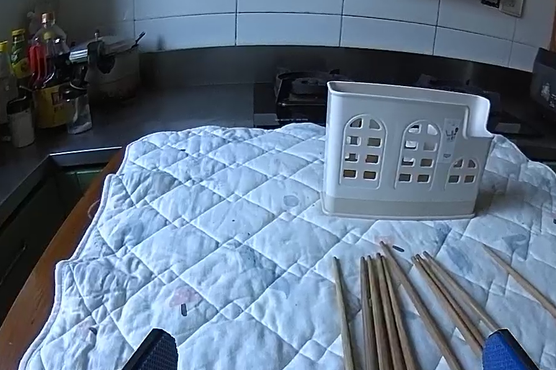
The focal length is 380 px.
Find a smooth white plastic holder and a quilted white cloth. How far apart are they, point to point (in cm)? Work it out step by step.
Smooth white plastic holder: at (406, 153), depth ~ 40.4 cm
Quilted white cloth: at (209, 240), depth ~ 38.7 cm
Offset across the image ~ 22.8 cm
Depth offset = 40.4 - 38.7 = 1.7 cm
Distance = sqrt(offset across the image**2 + depth offset**2) = sqrt(22.8**2 + 1.7**2) = 22.9 cm
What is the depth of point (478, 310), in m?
0.32
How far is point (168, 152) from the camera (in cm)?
57.3
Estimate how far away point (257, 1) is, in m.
1.01
